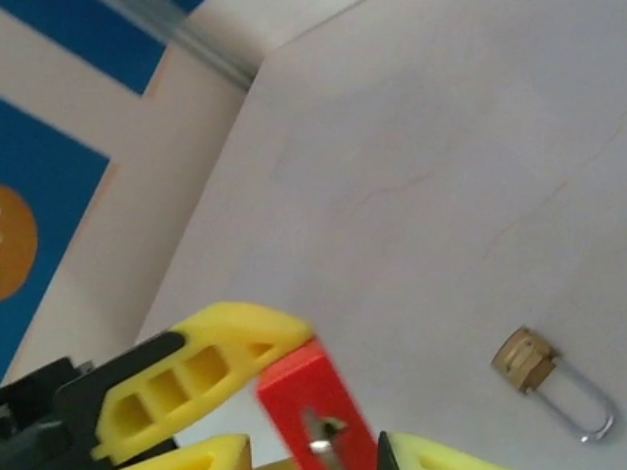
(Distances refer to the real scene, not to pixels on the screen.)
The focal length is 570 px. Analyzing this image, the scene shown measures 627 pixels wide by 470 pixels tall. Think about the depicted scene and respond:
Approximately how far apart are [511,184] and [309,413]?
29.8 centimetres

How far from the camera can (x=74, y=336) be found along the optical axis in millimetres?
791

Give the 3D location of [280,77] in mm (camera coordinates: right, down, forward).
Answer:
(-48, -224, 826)

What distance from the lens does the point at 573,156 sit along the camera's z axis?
360mm

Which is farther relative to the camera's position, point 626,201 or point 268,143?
point 268,143

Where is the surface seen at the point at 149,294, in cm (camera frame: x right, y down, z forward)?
(-24.8, 9.0, 85.7)

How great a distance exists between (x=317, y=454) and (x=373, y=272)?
32.9cm

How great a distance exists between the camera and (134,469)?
0.075 m

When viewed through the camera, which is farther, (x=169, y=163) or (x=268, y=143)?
(x=169, y=163)

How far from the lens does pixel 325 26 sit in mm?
787

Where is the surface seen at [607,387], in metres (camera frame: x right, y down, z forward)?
(0.145, 0.075, 0.278)

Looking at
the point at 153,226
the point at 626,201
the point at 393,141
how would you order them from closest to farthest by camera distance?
the point at 626,201, the point at 393,141, the point at 153,226

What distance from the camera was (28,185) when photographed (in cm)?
77.3

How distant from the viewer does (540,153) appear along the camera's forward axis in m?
0.383

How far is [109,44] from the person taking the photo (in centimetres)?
85.1

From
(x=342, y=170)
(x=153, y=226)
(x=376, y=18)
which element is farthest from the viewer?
(x=153, y=226)

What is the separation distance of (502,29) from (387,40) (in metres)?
0.171

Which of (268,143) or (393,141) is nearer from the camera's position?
(393,141)

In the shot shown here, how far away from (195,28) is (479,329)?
73.0 cm

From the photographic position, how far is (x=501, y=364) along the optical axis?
316 mm

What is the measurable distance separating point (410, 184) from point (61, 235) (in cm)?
53.7

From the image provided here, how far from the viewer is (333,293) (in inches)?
19.21

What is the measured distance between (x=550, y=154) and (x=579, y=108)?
0.036m
